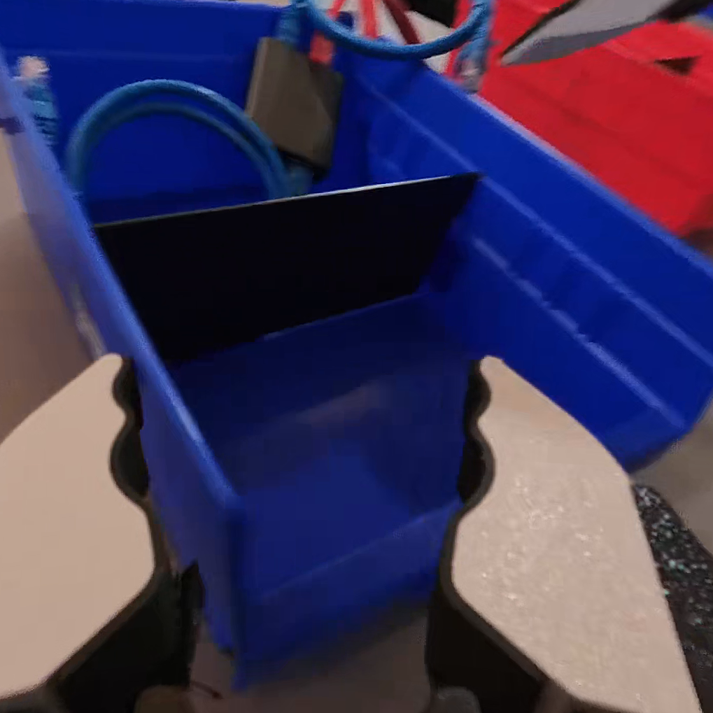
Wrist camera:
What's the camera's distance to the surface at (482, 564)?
7.5 cm
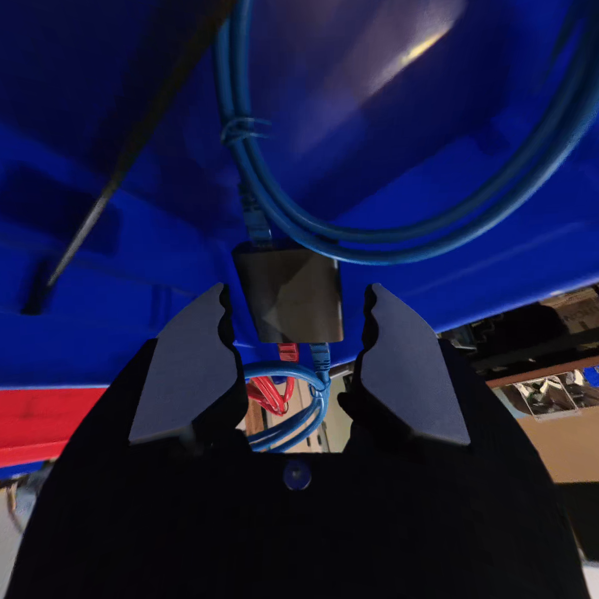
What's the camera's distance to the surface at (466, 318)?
13.2 cm
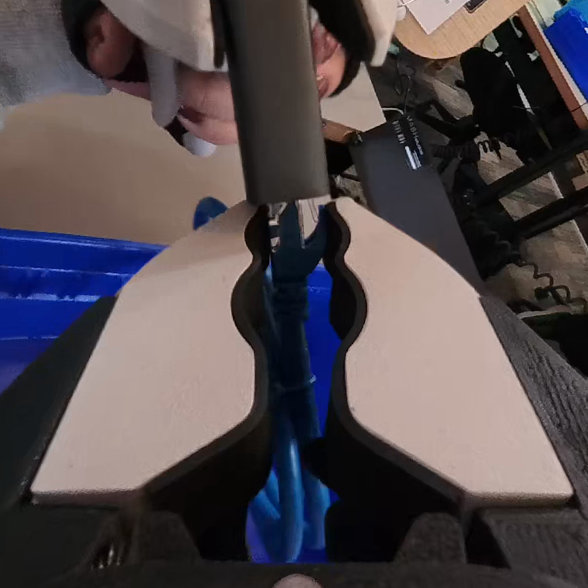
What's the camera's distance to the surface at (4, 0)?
20.4 cm
